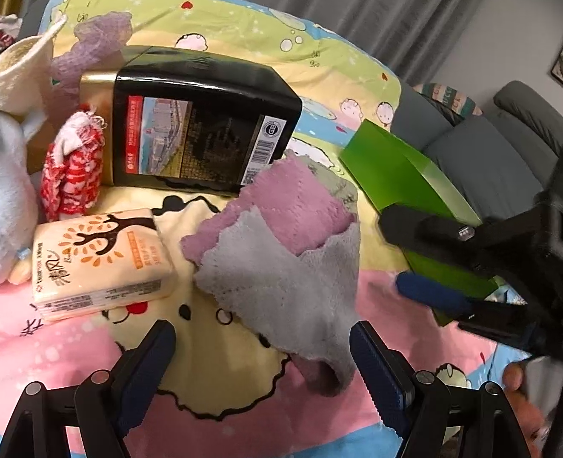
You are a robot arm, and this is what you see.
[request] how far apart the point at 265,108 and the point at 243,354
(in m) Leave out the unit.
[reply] 0.145
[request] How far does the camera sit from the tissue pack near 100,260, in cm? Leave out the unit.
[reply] 9.9
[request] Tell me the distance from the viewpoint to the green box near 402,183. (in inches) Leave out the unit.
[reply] 10.7
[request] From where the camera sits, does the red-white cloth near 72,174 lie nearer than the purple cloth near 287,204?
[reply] Yep.
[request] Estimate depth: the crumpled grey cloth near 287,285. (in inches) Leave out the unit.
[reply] 5.1
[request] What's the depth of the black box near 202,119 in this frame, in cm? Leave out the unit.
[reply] 14.9
